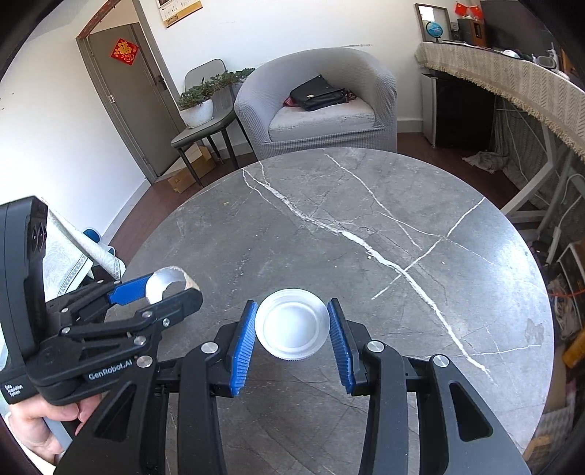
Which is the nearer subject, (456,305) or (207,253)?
(456,305)

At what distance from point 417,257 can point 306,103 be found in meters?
1.041

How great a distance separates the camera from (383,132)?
83.2 cm

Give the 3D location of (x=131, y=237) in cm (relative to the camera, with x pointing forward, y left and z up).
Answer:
(142.7, 125.6, 6.9)

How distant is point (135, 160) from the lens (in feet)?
5.878

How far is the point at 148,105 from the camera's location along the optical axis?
1.737m

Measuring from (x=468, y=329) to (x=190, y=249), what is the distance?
281 millimetres

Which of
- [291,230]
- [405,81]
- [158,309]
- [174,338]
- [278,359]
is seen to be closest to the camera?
[158,309]

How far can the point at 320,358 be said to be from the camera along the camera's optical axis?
0.444ft

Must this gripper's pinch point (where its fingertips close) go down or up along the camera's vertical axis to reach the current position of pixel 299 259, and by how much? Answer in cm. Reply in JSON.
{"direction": "up", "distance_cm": 2.5}

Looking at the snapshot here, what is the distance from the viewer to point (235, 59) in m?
1.064

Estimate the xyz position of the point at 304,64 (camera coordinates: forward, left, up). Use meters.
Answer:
(1.005, -0.071, 1.077)

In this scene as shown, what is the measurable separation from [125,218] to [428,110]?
8.637 ft

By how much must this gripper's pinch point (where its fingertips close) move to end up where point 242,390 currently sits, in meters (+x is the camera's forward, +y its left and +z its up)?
(0.002, 0.036, -0.064)

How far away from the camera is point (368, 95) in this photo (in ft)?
2.645

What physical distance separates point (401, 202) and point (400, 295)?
10.3 cm

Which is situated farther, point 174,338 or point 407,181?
point 407,181

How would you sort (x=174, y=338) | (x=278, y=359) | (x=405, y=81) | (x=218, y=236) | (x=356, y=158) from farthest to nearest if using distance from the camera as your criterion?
(x=405, y=81), (x=356, y=158), (x=218, y=236), (x=174, y=338), (x=278, y=359)

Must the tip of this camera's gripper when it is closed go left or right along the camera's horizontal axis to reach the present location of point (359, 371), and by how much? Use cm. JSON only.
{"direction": "right", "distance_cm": 2.1}

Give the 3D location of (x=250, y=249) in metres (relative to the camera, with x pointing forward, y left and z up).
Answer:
(0.219, 0.041, -0.003)

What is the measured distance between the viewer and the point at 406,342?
0.408 ft

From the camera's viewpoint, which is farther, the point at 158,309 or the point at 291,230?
the point at 291,230

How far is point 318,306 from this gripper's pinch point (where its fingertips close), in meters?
0.016

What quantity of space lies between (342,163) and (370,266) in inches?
6.45

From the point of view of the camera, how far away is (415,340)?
0.123m

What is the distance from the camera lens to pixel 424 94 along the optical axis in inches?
38.45

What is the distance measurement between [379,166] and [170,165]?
2.611 meters
